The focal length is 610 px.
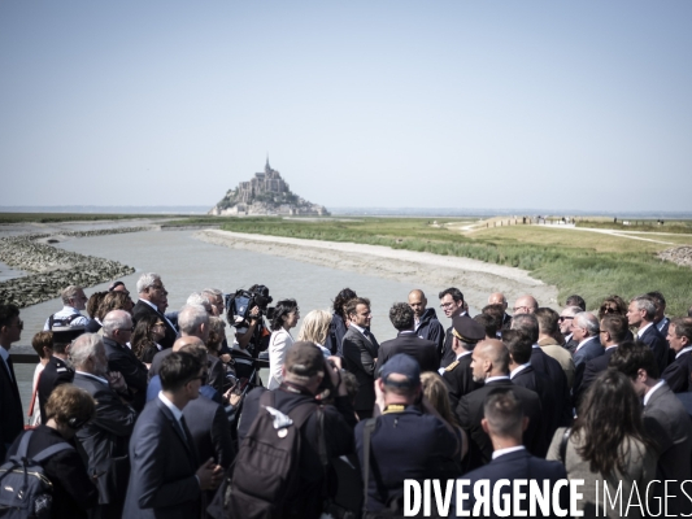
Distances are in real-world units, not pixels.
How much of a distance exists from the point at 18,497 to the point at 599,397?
303cm

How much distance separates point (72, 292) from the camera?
6.32 m

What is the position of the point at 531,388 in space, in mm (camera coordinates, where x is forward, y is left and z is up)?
(4129, -1262, -878)

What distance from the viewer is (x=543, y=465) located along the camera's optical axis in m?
2.86

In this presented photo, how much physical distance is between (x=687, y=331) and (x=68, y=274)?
112ft

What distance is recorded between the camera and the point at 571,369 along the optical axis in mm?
4990

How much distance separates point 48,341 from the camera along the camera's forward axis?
4.50 metres

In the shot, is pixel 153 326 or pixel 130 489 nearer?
pixel 130 489

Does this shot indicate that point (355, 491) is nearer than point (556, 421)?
Yes

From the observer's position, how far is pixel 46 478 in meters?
3.14

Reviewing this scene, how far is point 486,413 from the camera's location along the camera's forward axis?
2.96 meters

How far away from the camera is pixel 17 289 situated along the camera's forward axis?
27.3 m

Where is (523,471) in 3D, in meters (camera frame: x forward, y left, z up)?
(2.81, -0.82, -0.98)

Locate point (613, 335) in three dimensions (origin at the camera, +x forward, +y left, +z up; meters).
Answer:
(5.13, -2.26, -0.64)

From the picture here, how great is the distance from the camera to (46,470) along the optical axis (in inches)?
125

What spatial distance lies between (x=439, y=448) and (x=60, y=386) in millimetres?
2096

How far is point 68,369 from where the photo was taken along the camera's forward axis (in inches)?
166

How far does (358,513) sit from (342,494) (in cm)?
13

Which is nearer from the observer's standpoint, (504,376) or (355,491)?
(355,491)

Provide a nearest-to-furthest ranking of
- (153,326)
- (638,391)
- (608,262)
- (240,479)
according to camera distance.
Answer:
(240,479) → (638,391) → (153,326) → (608,262)

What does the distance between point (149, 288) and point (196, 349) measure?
287 cm

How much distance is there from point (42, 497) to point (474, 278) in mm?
28493

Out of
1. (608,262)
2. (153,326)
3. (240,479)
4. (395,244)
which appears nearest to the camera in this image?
(240,479)
